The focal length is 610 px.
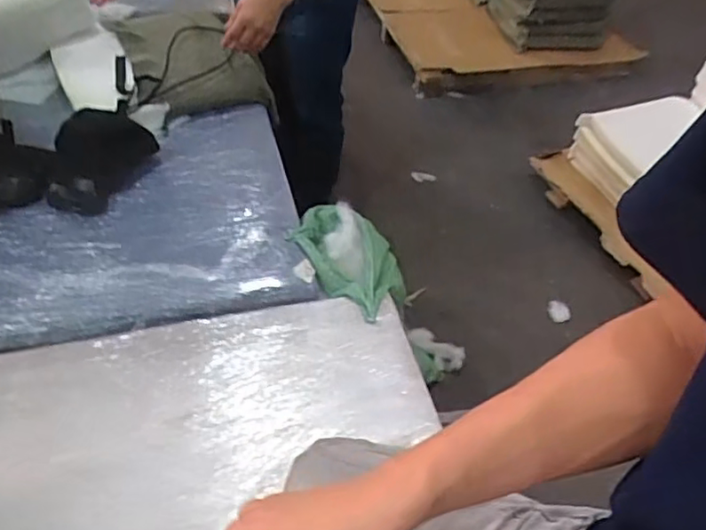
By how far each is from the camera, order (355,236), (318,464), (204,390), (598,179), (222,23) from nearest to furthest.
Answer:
(318,464) → (204,390) → (355,236) → (222,23) → (598,179)

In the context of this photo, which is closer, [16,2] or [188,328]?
[188,328]

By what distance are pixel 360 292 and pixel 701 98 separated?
67.38 inches

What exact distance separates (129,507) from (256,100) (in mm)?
1007

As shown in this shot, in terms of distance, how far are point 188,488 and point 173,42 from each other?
1.17m

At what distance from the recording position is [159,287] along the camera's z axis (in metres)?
1.06

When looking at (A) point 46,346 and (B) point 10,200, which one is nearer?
(A) point 46,346

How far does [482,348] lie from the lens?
180.7cm

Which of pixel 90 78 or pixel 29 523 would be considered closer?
pixel 29 523

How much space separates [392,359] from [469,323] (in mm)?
910

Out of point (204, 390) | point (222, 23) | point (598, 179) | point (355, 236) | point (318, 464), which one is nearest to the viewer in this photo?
point (318, 464)

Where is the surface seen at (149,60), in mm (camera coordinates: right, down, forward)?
(-516, -517, 1553)

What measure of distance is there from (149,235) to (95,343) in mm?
235

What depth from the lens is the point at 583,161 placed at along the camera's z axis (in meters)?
2.22

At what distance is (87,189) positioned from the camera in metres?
1.20

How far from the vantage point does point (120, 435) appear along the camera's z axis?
2.898 ft

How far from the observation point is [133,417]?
0.90m

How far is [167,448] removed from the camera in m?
0.87

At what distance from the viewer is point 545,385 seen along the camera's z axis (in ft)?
1.33

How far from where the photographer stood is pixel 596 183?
224.6 cm

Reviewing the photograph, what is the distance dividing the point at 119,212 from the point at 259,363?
440 millimetres

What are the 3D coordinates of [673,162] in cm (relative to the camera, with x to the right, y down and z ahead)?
(18.4, -5.9, 35.2)

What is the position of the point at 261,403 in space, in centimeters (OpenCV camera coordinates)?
(-13.9, 21.0, 93.2)
